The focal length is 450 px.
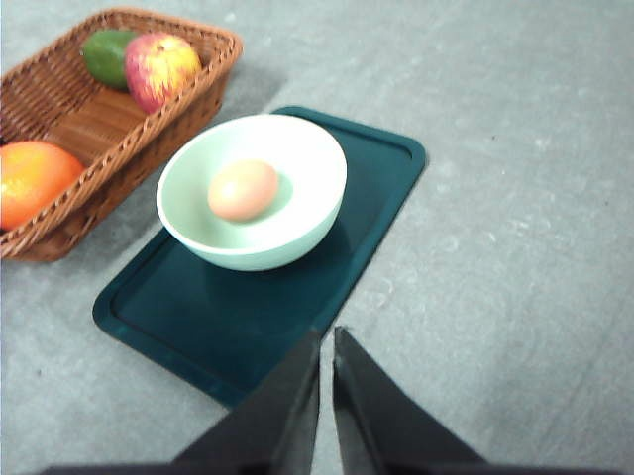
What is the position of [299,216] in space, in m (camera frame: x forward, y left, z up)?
(0.350, 0.020, 0.016)

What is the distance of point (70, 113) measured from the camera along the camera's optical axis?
472mm

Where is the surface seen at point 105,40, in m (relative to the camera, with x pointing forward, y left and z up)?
(0.441, 0.215, 0.192)

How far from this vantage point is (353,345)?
11.2cm

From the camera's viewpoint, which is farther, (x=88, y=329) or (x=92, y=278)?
(x=92, y=278)

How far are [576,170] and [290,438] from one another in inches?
14.76

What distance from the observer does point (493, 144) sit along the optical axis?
1.304 feet

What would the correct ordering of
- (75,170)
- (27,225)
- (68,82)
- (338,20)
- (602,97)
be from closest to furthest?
1. (27,225)
2. (75,170)
3. (602,97)
4. (68,82)
5. (338,20)

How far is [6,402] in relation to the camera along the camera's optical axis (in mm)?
297

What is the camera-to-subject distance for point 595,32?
485 mm

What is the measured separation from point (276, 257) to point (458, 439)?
0.223 meters

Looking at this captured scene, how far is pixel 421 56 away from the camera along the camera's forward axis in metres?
0.487

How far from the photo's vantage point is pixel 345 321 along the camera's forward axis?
12.19 inches

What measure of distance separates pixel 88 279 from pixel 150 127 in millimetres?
129

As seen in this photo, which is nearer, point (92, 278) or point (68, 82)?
point (92, 278)

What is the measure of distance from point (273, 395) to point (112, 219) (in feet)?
1.143

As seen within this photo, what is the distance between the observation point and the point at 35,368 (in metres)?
0.309

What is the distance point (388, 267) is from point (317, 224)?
7.7 centimetres

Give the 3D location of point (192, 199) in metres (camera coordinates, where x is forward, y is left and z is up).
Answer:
(0.337, 0.100, 0.028)

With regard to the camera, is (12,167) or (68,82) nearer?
(12,167)

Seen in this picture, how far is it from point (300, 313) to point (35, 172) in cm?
22.3

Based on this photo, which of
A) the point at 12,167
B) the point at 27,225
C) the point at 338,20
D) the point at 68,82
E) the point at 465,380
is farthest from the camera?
the point at 338,20

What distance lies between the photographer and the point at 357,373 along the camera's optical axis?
0.096 m
